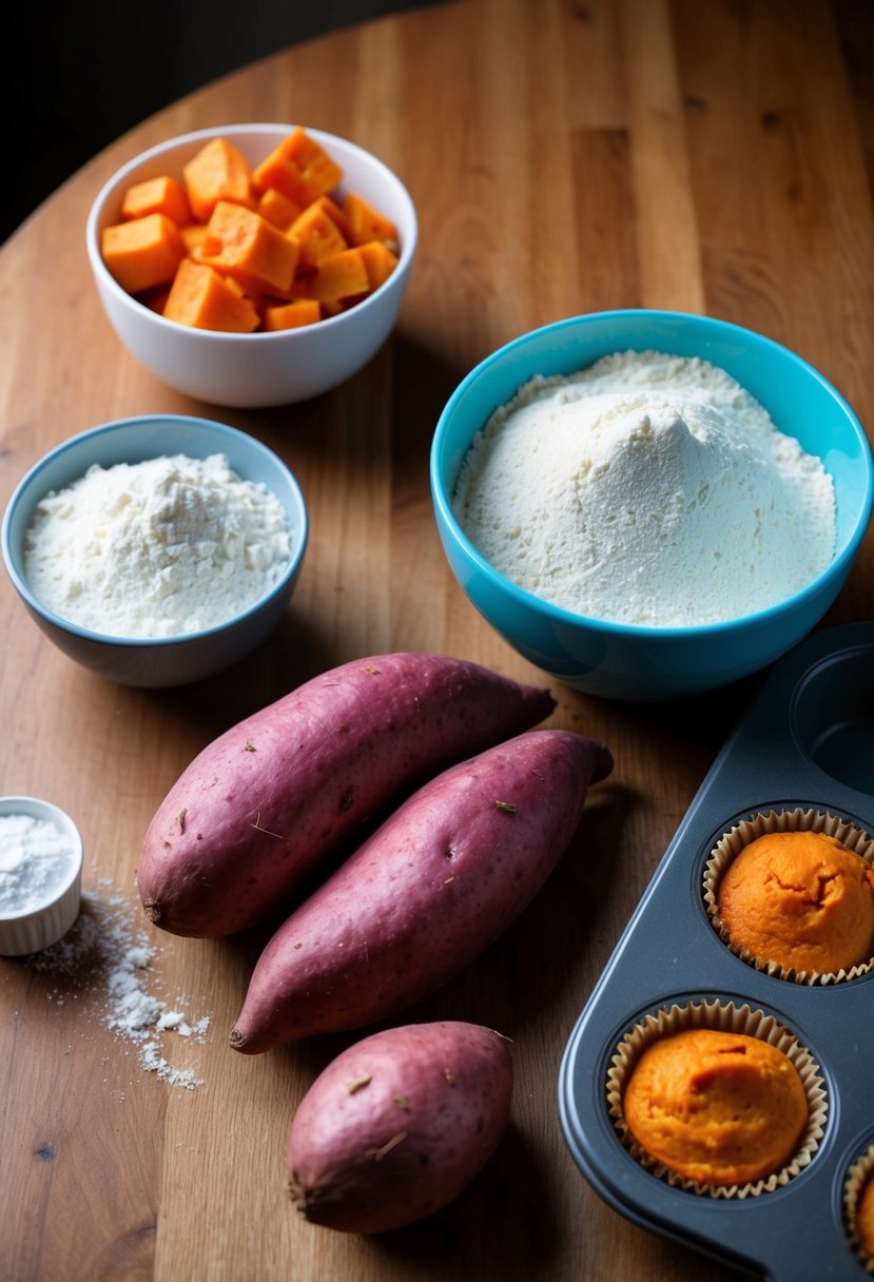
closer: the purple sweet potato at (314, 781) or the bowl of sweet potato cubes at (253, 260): purple sweet potato
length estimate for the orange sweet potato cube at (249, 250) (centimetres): 4.0
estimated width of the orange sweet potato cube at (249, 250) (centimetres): 2.6
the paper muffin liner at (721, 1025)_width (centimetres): 6.9
